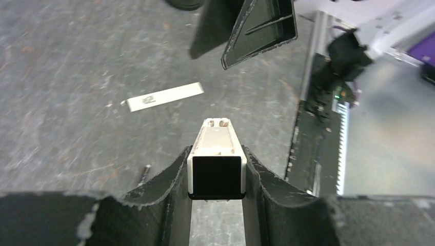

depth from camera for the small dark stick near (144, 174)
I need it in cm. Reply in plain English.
In camera coordinates, the small dark stick near (144, 174) has a depth of 38.3 cm.
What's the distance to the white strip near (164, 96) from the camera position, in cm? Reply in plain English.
The distance between the lens and the white strip near (164, 96) is 45.6 cm.
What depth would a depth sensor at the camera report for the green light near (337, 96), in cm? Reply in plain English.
Seen from the camera, the green light near (337, 96) lies at a depth of 56.3 cm.
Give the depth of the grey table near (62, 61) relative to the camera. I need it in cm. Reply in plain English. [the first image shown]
The grey table near (62, 61) lies at roughly 43.6 cm from the camera.
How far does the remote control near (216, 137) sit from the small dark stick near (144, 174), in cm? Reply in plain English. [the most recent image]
The distance separating the small dark stick near (144, 174) and the remote control near (216, 137) is roughly 28.3 cm.
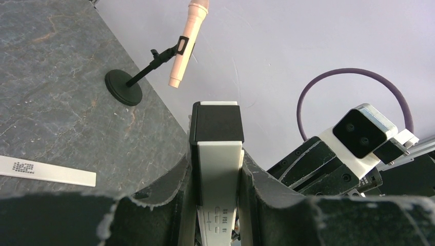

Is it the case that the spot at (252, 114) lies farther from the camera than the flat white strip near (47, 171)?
yes
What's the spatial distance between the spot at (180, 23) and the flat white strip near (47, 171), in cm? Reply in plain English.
The distance separating the spot at (180, 23) and the flat white strip near (47, 171) is roughly 58.7 cm.
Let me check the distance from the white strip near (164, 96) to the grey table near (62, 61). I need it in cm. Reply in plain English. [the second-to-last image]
The distance of the white strip near (164, 96) from the grey table near (62, 61) is about 21.2 cm.
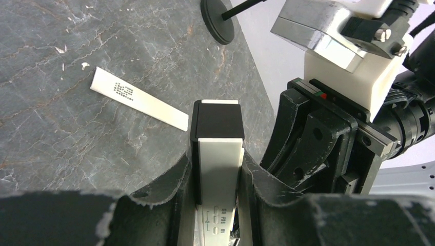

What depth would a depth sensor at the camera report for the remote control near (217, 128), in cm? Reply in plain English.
Looking through the camera, the remote control near (217, 128) is about 9.5 cm away.
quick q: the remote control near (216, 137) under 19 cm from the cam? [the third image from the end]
yes
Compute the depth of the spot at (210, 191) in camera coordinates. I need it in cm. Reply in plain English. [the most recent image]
The range from the camera to the spot at (210, 191) is 11.3 cm.
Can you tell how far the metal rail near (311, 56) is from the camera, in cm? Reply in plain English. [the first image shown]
From the look of it, the metal rail near (311, 56) is 61.3 cm from the camera.
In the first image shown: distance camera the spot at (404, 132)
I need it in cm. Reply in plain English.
Measured from the camera, the spot at (404, 132) is 57.9 cm away.
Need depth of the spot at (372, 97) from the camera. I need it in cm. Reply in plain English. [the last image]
The distance between the camera and the spot at (372, 97) comes out to 12.0 cm.
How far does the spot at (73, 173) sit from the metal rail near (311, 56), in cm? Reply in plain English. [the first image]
Going straight from the metal rail near (311, 56) to the spot at (73, 173) covers 61.8 cm.
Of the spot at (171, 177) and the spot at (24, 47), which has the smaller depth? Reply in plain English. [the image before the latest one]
The spot at (171, 177) and the spot at (24, 47) differ in depth, and the closer of them is the spot at (171, 177).
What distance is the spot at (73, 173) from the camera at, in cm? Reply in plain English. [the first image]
The image puts the spot at (73, 173) at a depth of 35.9 cm.
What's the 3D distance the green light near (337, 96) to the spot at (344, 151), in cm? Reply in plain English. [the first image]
From the green light near (337, 96) to the spot at (344, 151) it is 14.6 cm.
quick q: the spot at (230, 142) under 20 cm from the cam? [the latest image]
yes
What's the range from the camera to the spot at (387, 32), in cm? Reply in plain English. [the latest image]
Along the camera's viewing axis, the spot at (387, 32) is 9.2 cm out.
